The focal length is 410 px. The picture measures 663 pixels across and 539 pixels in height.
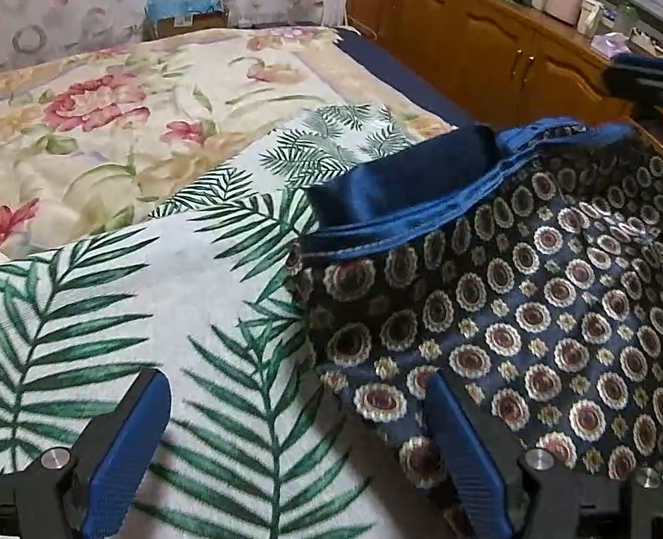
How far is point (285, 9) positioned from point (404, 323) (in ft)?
6.641

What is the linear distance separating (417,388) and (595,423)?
0.240 ft

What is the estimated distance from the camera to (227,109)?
0.767m

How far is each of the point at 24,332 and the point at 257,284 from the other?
102 millimetres

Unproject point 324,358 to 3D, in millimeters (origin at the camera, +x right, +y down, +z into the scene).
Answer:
(-2, 30, 138)

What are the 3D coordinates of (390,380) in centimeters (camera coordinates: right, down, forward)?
(2.0, 3.6, 13.2)

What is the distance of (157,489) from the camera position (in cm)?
11.2

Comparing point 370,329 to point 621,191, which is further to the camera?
point 621,191

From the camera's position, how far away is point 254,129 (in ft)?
2.369

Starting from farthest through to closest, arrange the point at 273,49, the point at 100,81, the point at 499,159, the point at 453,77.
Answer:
the point at 453,77 > the point at 273,49 > the point at 100,81 > the point at 499,159

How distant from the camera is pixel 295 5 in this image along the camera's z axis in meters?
1.705

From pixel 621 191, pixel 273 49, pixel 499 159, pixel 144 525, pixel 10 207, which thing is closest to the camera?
pixel 144 525

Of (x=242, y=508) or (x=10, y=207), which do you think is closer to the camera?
(x=242, y=508)

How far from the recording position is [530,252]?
16.8 cm

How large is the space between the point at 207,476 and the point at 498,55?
5.127ft

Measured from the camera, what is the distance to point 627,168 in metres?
0.190

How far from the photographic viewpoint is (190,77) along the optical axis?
86.0 centimetres

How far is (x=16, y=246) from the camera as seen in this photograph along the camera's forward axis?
46.2 cm

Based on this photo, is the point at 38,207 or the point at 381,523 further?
the point at 38,207

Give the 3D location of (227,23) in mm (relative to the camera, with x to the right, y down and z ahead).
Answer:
(-409, -1018, 1449)

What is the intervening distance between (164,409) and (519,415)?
11.6 cm

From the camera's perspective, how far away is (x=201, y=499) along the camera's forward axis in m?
0.113

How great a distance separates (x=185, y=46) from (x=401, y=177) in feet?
3.701
